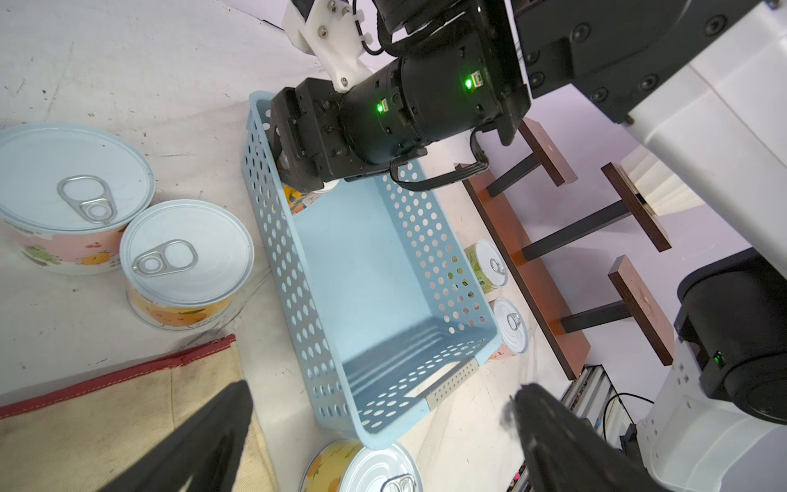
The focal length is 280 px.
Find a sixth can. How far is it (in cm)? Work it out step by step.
Location: (510, 326)
Edges: (509, 356), (510, 302)
Size in the image = √((510 - 509)² + (356 - 302)²) = 54 px
True size ≈ 7.8 cm
Depth = focal length × true size / size in the image = 280 × 7.8 / 54 = 40.4 cm
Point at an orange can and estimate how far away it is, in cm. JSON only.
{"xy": [186, 254], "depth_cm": 18.7}
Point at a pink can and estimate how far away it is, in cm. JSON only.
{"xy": [73, 199], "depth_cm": 16.2}
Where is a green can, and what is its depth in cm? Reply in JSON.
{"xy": [486, 265], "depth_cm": 41.8}
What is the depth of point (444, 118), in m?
0.17
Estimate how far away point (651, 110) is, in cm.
13.3
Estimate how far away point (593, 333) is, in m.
0.66
